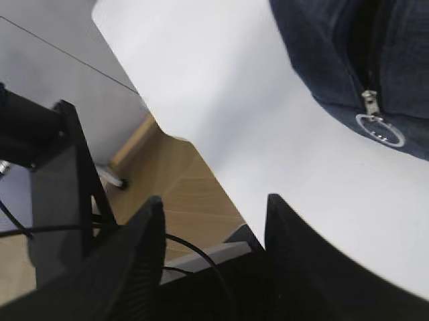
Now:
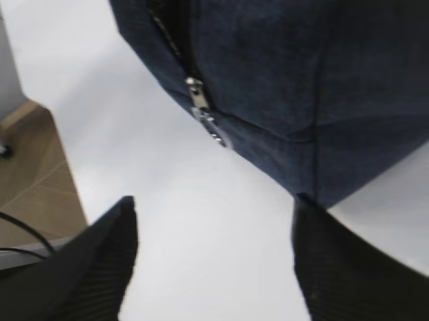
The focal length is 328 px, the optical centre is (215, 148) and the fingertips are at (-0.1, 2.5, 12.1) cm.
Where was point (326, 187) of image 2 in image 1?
out of view
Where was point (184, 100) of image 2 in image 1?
[347, 110]
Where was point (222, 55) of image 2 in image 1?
[417, 69]
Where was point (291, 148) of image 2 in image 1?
out of view
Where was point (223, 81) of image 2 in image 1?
[409, 89]
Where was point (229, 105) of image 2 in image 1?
[402, 106]
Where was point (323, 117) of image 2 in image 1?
out of view
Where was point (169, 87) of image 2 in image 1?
[331, 101]
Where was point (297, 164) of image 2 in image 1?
out of view
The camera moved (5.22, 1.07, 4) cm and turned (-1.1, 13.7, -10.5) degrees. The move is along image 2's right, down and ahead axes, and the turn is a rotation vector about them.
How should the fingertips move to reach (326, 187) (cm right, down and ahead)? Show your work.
Match in image 1: out of view, so can't triangulate
Estimated depth: about 19.8 cm
Right of the camera = (x - centre x) * depth / focal length = (326 - 215) * 19.8 / 328 = 6.7 cm
Down from the camera = (y - centre y) * depth / focal length = (187 - 148) * 19.8 / 328 = 2.4 cm
Offset = (right, down, depth) - fingertips = (6.7, 2.4, 19.8) - (-0.1, 2.5, 12.1) = (6.8, -0.1, 7.7) cm
Between the fingers? no
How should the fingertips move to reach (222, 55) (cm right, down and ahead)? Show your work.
Match in image 1: (417, 69)
Lens distortion: small
Without the rotation = (417, 69) rotated by (1.1, -13.7, 10.5) degrees = (332, 99)
Parallax in x = 332 - 222 = 110 px
Pixels from centre = 332 - 215 = 117 px
Depth = (focal length * move right - pixels from centre * move ahead) / parallax = (328 * 5.22 - 117 * 4) / 110 = (1712.16 - 468) / 110 = 1244.16 / 110 = 11.3 cm
Right of the camera = (x - centre x) * depth / focal length = (222 - 215) * 11.3 / 328 = 0.2 cm
Down from the camera = (y - centre y) * depth / focal length = (55 - 148) * 11.3 / 328 = -3.2 cm
Offset = (right, down, depth) - fingertips = (0.2, -3.2, 11.3) - (-0.1, 2.5, 12.1) = (0.3, -5.7, -0.8) cm
Between the fingers? no
